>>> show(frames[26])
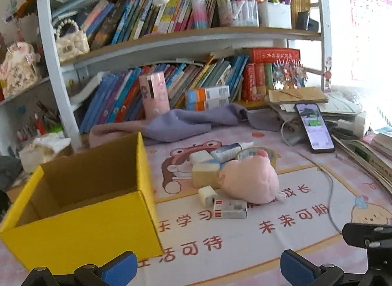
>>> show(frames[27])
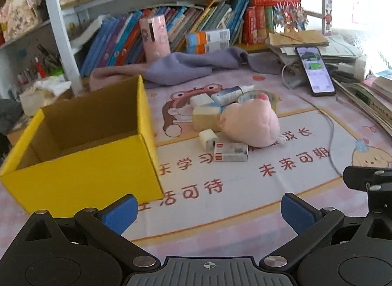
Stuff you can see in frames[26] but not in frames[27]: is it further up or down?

up

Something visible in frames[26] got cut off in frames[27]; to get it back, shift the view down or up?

up

